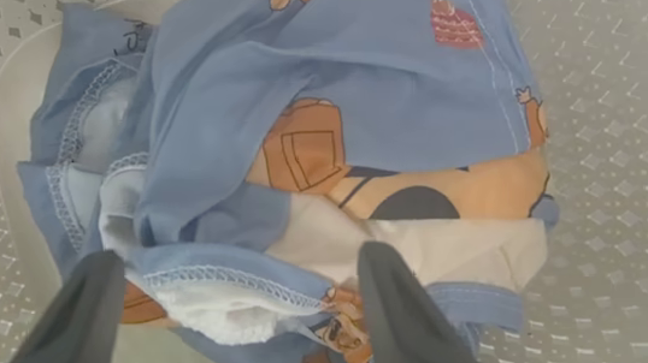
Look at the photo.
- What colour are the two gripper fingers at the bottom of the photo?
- Dark grey
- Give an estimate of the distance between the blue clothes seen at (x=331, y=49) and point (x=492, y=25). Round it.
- ~5 cm.
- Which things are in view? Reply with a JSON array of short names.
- ["crumpled printed fabric", "gripper fingers", "perforated patterned surface"]
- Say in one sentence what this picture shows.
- A two-fingered gripper is positioned over a crumpled pile of mostly blue fabric with cartoon-like prints, lying on a pale grey patterned surface.
